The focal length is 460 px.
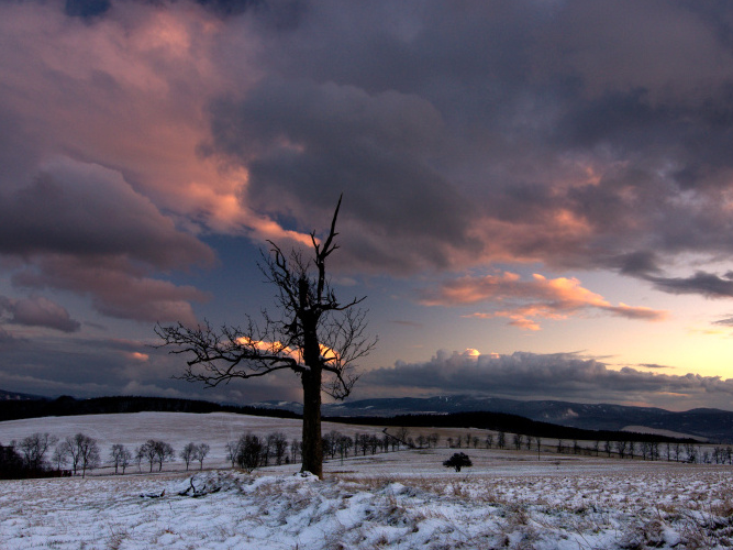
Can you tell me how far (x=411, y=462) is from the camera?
72.4 m

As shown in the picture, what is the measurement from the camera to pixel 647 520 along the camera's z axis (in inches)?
193

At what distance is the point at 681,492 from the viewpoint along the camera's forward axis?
40.6 ft

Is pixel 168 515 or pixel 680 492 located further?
pixel 680 492

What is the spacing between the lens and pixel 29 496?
16.0 m

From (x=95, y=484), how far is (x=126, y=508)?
1158 centimetres

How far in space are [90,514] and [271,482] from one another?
406cm

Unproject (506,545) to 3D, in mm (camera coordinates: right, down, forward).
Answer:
(1479, 2868, 4616)

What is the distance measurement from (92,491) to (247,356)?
7509mm

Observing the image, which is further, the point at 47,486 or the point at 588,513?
the point at 47,486

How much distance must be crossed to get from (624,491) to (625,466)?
65363 mm

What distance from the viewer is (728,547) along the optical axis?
145 inches

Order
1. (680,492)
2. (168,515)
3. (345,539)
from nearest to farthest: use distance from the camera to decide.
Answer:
(345,539) < (168,515) < (680,492)

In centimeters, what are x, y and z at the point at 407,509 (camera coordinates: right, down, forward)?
(64, 362, 681)

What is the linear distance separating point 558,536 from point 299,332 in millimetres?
12037

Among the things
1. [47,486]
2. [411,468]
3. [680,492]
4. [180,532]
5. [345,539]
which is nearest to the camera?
[345,539]

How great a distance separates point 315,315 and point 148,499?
701 cm

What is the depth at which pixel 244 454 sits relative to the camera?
240ft

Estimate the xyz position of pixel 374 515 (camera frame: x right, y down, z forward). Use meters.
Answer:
(0.15, 3.78, 6.99)

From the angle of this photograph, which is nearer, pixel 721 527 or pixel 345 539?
pixel 721 527

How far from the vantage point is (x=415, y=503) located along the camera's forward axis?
300 inches

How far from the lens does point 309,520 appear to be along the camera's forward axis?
752 centimetres

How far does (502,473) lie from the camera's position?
4060 centimetres
